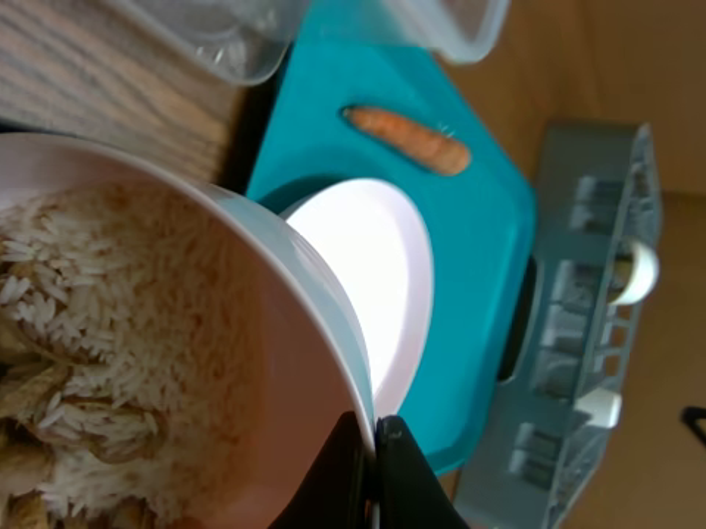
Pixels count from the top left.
Were the photo reflected across its vertical midline, where would the teal tray at 477,204 end up, left or right?
left
With x increasing rightward, is the step dx from the teal tray at 477,204 to the image centre positive?
no
